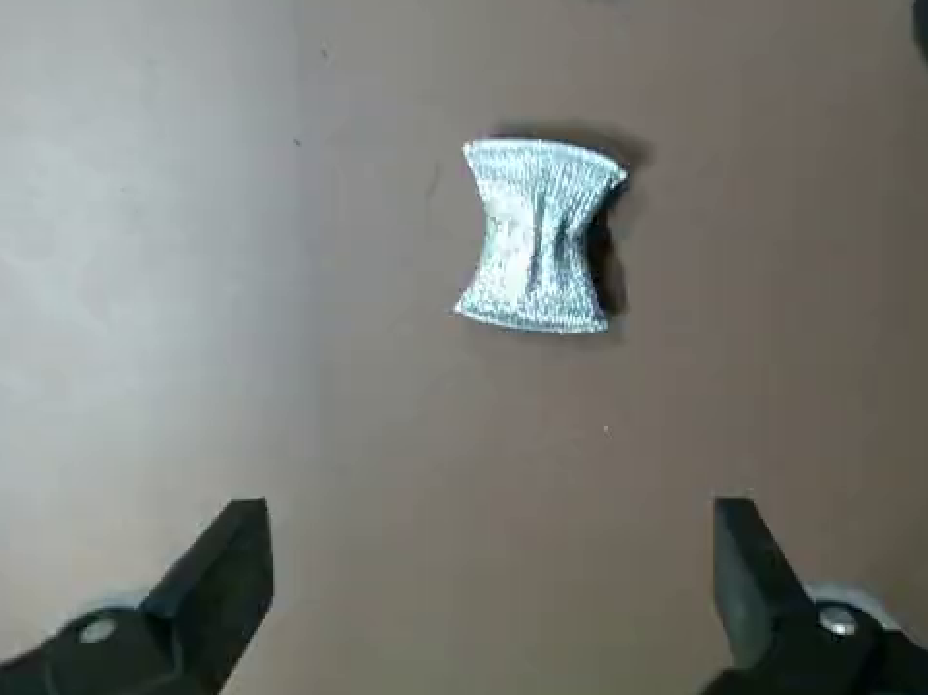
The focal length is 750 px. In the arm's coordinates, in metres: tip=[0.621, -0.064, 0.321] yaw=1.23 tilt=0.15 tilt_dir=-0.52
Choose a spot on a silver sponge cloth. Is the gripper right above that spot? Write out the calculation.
Silver sponge cloth: pixel (539, 239)
Where the gripper would land: (539, 206)
Offset right in the image ~ 0.000 m
Offset up in the image ~ -0.020 m
Image right, in the arm's axes = (cos(yaw), sin(yaw)) = (cos(1.23), sin(1.23)) = (0.334, 0.942)
Image up, in the arm's axes = (-sin(yaw), cos(yaw)) = (-0.942, 0.334)
Move = offset right * image right + offset up * image up = 0.000 * (0.334, 0.942) + (-0.020) * (-0.942, 0.334) = (0.019, -0.007) m
New position = tip + move = (0.621, -0.064) + (0.019, -0.007) = (0.640, -0.071) m
Length of the move = sqrt(0.019**2 + (-0.007)**2) = 0.02025 m
Lined up (within 0.02 m)? 0.02025 >= 0.02, so no
